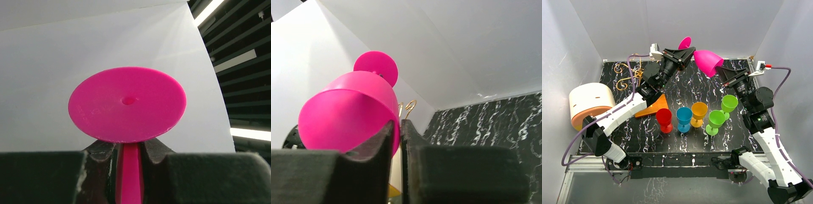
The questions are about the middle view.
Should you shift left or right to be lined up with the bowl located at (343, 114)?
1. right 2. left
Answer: 2. left
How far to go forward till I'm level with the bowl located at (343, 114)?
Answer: 0.019 meters
